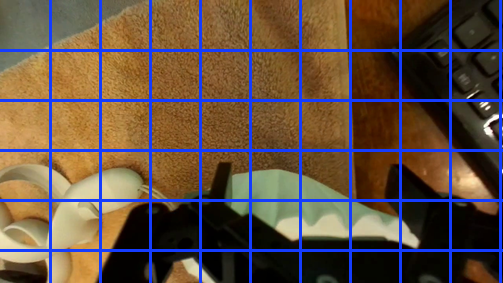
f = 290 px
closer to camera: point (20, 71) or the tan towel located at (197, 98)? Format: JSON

{"value": "tan towel located at (197, 98)"}

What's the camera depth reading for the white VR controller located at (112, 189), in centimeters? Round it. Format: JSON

{"value_cm": 26}

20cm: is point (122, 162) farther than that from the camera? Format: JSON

{"value": true}

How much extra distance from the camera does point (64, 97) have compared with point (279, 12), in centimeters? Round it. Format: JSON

{"value_cm": 9}

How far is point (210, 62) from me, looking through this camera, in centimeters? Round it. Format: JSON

{"value_cm": 24}

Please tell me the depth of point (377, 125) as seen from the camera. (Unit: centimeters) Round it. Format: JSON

{"value_cm": 21}

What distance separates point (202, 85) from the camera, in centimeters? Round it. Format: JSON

{"value_cm": 24}

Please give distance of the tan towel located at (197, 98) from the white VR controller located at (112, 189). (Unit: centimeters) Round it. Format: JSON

{"value_cm": 12}

